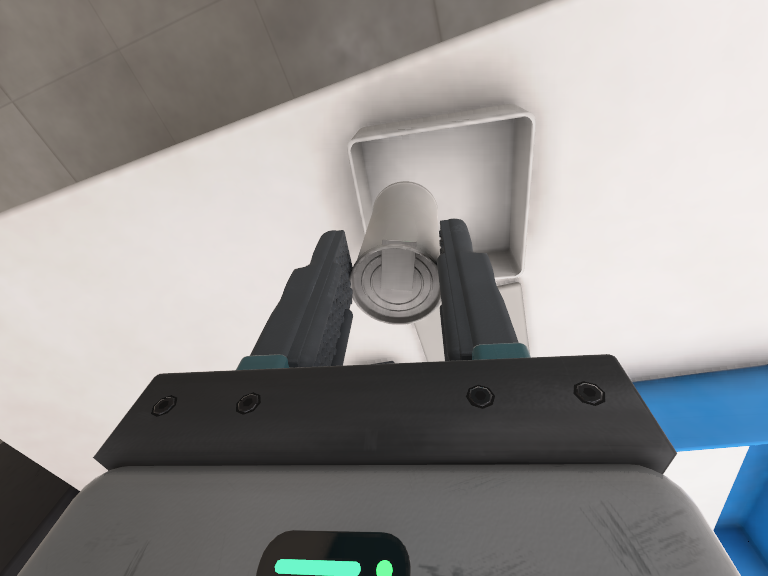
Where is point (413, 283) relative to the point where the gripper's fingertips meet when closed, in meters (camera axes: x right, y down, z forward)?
(0.008, 0.014, -0.002)

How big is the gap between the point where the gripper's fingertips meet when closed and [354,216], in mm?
186

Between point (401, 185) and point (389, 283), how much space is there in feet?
0.26

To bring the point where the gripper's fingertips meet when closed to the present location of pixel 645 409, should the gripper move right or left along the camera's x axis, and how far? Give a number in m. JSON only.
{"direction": "right", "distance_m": 0.036}

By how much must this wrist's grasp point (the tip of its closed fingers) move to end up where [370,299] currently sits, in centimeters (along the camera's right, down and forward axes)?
(-1.1, 2.1, 0.5)

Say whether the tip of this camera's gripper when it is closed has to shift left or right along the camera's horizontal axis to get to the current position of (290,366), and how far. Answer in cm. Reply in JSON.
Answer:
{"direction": "left", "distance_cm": 2.9}

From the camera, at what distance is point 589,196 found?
30.0cm

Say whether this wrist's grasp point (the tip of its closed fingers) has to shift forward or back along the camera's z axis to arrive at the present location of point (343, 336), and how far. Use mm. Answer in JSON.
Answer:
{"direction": "back", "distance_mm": 27}

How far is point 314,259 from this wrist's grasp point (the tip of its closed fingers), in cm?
3.9

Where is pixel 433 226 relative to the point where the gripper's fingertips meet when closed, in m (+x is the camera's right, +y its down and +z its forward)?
(0.020, -0.015, 0.020)

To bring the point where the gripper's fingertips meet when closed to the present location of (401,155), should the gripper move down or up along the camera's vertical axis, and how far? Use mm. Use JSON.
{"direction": "up", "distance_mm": 97}

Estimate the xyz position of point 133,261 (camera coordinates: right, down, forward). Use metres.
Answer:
(-0.278, -0.029, 0.380)

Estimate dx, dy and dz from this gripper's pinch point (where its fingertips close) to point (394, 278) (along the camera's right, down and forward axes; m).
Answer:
(0.000, 0.012, -0.005)

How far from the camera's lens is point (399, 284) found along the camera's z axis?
0.489ft

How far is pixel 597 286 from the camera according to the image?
0.35 meters

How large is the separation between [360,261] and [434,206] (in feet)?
0.27

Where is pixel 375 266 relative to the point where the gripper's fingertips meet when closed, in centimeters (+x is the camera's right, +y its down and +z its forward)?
(-0.9, 0.6, -0.5)

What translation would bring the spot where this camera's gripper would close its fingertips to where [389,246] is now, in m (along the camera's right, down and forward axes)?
(-0.003, -0.001, -0.015)

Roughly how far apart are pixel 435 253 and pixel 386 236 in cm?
2.3

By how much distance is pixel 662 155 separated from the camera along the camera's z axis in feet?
0.91
